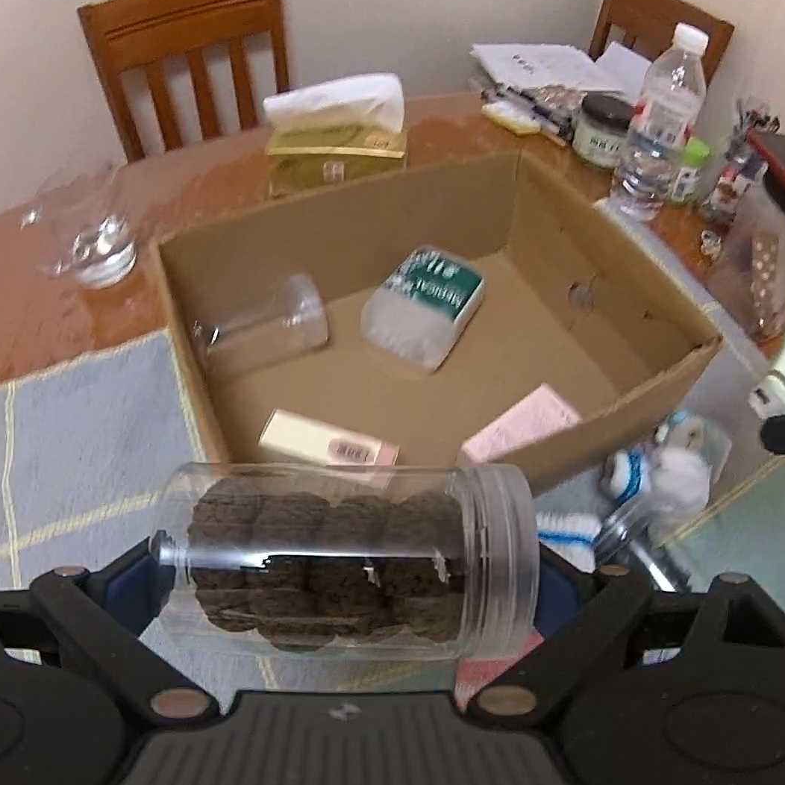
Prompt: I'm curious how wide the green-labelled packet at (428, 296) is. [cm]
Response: 6.6 centimetres.

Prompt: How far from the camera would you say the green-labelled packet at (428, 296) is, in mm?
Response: 378 millimetres.

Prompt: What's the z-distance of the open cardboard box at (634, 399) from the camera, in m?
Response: 0.253 metres.

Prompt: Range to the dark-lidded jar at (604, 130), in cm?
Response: 51.3 centimetres.

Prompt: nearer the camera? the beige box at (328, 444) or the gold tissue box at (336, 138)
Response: The beige box.

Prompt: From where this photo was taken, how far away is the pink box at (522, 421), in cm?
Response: 33.3 centimetres.

